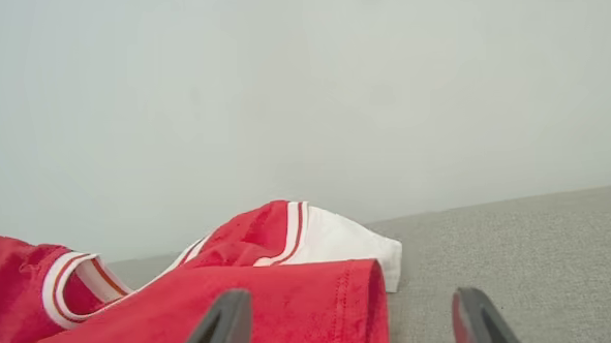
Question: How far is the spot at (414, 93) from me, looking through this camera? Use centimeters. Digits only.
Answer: 58.7

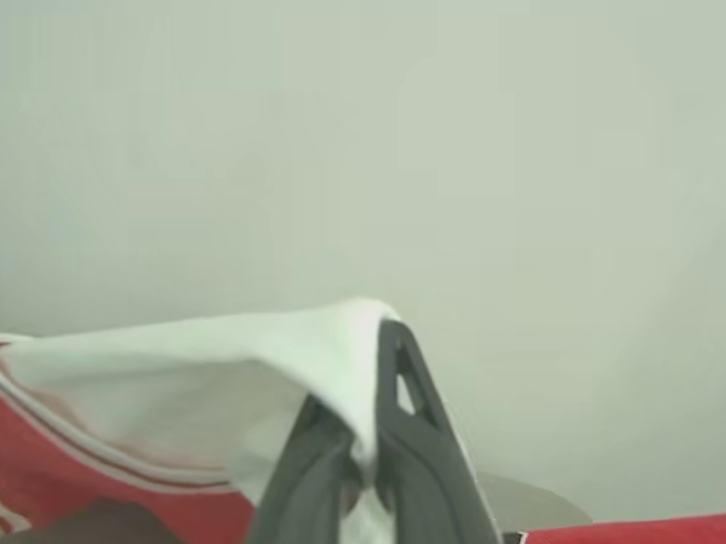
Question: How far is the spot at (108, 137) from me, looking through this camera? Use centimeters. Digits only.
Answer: 53.6

